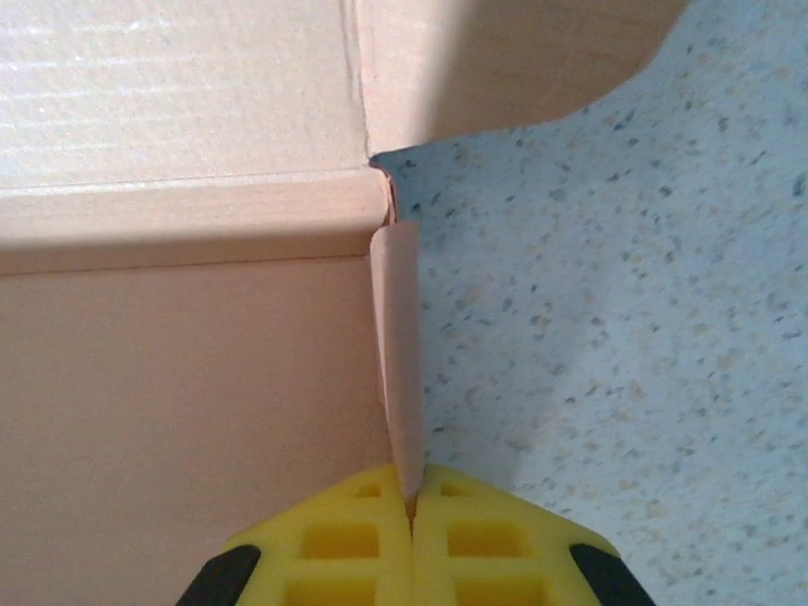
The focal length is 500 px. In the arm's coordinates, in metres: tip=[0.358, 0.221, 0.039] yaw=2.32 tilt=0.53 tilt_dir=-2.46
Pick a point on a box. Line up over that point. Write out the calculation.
Box: pixel (206, 352)
Going straight down, the gripper lands at: (408, 459)
Error right in the image ≈ -0.048 m
Error up in the image ≈ 0.026 m
Image right, in the arm's axes = (cos(yaw), sin(yaw)) = (cos(2.32), sin(2.32)) = (-0.681, 0.732)
Image up, in the arm's axes = (-sin(yaw), cos(yaw)) = (-0.732, -0.681)
Move = error right × image right + error up × image up = -0.048 × (-0.681, 0.732) + 0.026 × (-0.732, -0.681) = (0.014, -0.053) m
New position = tip + move = (0.358, 0.221) + (0.014, -0.053) = (0.372, 0.168) m
Length of the move = √(0.014² + (-0.053)²) = 0.055 m
Already lined up (within 0.02 m)? 0.055 ≥ 0.02, so no
